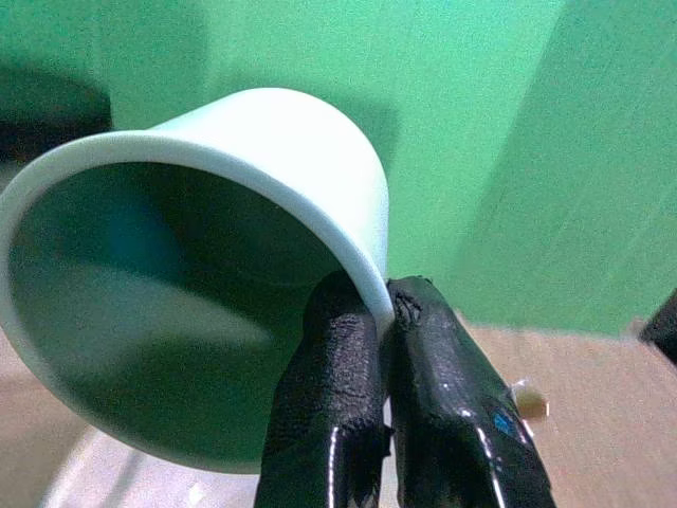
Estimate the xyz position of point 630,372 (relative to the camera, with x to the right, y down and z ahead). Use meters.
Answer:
(0.290, 0.117, 0.428)

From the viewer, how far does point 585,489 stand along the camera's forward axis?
29.6 centimetres

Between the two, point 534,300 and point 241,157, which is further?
point 534,300

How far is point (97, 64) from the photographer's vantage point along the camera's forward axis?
0.245m

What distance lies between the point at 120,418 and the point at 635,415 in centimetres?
42.8

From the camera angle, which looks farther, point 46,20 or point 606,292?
point 606,292

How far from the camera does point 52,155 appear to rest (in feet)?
0.222

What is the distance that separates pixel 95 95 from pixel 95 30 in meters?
0.035

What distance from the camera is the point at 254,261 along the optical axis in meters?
0.152

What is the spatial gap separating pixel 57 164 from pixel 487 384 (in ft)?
0.242

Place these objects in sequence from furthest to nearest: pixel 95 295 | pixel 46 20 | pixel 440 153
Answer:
pixel 440 153
pixel 46 20
pixel 95 295

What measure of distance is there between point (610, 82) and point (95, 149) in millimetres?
343

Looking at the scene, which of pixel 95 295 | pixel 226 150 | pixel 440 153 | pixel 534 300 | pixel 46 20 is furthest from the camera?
pixel 534 300

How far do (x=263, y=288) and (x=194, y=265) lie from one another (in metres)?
0.025

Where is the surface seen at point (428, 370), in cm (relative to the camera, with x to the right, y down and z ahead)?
(1.3, 1.7, 6.2)

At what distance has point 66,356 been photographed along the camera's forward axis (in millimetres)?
92

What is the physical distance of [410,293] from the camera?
0.078 metres

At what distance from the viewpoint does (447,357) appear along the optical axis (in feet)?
0.210

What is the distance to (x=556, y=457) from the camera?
31.3 cm

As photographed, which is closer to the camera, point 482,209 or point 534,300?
point 482,209

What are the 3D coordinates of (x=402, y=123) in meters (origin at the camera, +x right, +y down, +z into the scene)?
(0.042, -0.089, 0.292)

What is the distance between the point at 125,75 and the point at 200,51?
46 millimetres

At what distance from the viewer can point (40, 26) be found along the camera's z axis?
23.2 cm
